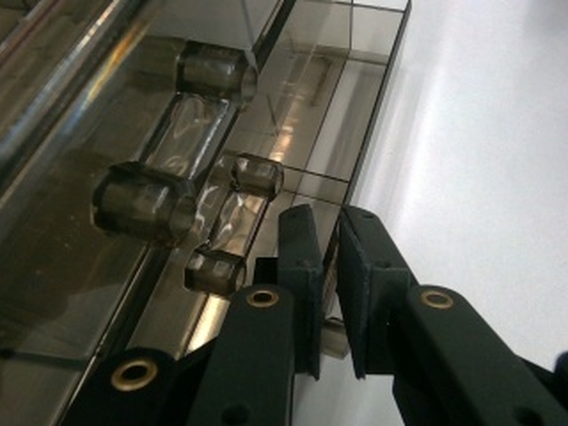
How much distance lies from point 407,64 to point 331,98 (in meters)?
0.04

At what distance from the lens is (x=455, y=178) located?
0.484 ft

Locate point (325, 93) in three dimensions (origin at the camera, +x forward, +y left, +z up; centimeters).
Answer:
(17.2, -1.9, 5.4)

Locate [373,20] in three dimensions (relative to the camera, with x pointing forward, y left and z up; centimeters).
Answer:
(18.8, -4.4, 9.5)

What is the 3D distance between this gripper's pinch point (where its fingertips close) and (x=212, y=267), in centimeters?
4.1

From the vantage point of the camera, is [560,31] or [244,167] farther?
[560,31]

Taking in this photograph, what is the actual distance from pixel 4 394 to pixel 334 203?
4.56 inches

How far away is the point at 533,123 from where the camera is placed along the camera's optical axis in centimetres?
15.4

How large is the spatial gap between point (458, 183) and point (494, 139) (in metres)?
0.03

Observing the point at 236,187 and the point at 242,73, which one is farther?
the point at 236,187

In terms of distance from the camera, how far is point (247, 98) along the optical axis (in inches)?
2.57

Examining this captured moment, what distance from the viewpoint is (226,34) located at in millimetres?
74

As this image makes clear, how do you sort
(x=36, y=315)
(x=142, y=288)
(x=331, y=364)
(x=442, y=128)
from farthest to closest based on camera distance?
(x=442, y=128), (x=331, y=364), (x=142, y=288), (x=36, y=315)

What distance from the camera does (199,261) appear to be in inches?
3.28

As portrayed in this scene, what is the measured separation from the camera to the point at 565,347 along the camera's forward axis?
11.8 centimetres

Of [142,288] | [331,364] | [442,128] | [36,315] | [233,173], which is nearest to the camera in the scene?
[36,315]

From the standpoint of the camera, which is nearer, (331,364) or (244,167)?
(244,167)

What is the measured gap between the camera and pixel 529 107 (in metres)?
0.16

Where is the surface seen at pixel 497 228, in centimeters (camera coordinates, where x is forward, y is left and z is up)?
(13.7, -7.7, -0.6)

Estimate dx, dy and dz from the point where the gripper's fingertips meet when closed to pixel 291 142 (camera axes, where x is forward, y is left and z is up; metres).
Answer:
(0.049, 0.008, 0.037)

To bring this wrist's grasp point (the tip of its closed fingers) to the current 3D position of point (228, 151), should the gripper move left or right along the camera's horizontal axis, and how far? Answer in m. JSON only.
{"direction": "left", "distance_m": 0.024}

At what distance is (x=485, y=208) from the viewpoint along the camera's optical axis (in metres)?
0.14

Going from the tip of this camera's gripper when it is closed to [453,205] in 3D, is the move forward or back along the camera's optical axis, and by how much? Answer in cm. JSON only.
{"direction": "forward", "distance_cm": 3.0}

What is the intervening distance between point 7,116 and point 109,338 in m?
0.04

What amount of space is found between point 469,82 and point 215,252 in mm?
142

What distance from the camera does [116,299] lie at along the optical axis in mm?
62

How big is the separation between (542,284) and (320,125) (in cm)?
10.2
